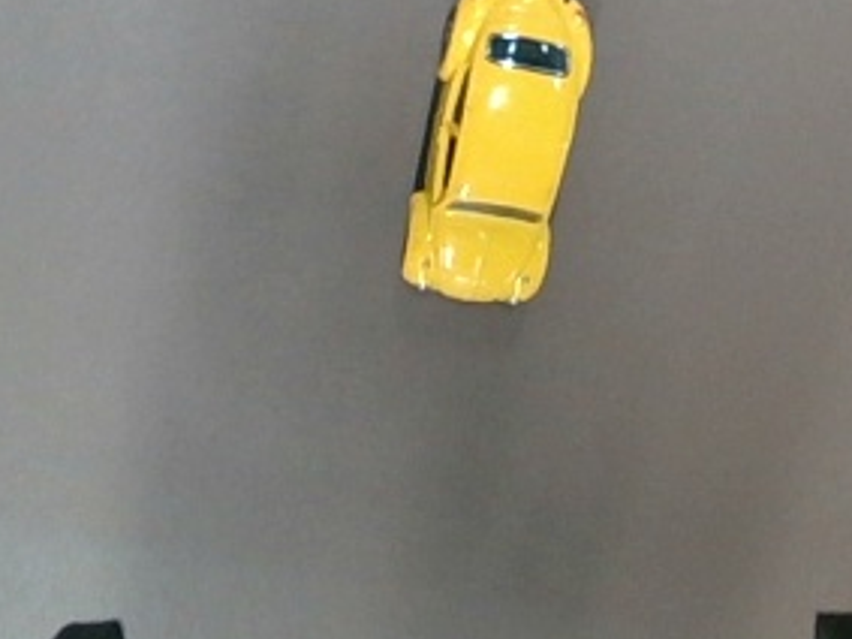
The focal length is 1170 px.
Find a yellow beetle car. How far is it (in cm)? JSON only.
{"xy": [519, 52], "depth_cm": 36.3}
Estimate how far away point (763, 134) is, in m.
0.416
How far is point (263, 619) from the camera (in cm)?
42.8
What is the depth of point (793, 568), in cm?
46.9
